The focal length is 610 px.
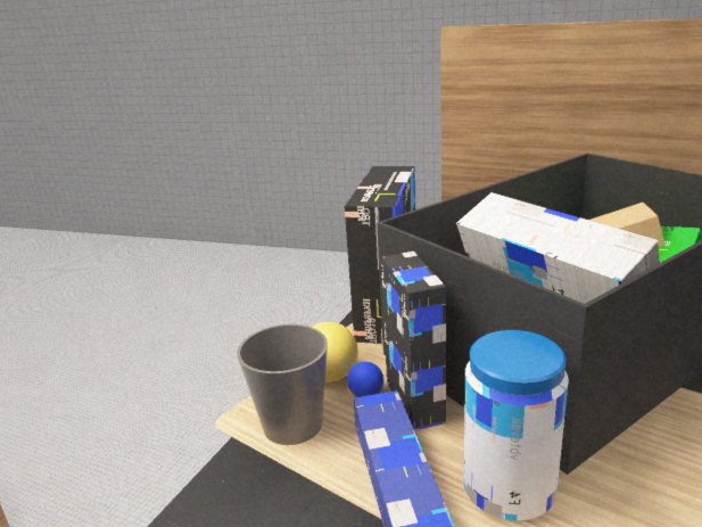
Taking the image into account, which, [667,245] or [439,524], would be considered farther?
[667,245]

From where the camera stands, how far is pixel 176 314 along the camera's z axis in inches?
112.59

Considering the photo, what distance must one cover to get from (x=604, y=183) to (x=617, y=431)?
0.396 metres

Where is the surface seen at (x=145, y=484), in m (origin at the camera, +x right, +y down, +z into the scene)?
(-0.632, 0.678, 1.878)

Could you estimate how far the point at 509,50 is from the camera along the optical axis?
3.348 feet

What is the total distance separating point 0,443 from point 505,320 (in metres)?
2.126

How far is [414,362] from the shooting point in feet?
1.884

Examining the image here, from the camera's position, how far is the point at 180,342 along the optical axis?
2633 mm

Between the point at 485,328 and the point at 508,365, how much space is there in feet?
0.384

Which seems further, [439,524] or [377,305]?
[377,305]

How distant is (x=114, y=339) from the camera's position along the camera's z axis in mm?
2687

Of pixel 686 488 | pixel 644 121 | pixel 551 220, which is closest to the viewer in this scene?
pixel 686 488

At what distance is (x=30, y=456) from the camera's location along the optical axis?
6.650 feet

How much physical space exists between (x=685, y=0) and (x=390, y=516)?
104.41 inches

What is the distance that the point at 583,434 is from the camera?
53.6 cm

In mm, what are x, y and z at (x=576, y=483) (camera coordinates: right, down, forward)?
(197, 192, 533)

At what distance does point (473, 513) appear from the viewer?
0.510 meters
